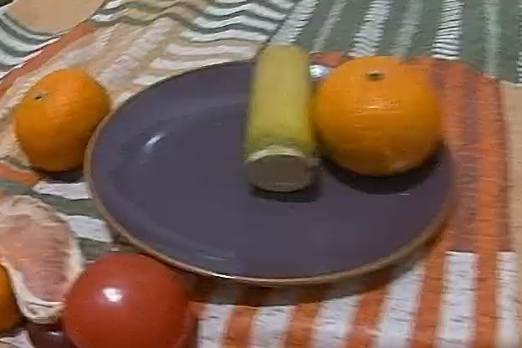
After a horizontal flip of the picture, which one should I tell a viewer is the rightmost, the pale pink pomelo segment or the red tomato-like fruit at <130, 314>?
The pale pink pomelo segment
If the pale pink pomelo segment were pushed sideways until it fit snugly against the short yellow-green cut fruit at <280, 117>, which way would it travel in the photo, left or right?
Right
If the image were flipped so that up becomes down, which side of the red tomato-like fruit at <130, 314> would the large orange at <376, 117> be on, right or left?
Right
Should a gripper that must stay clear of the short yellow-green cut fruit at <280, 117> avoid moving right from the large orange at <376, 117>, as seen by the camera?
No
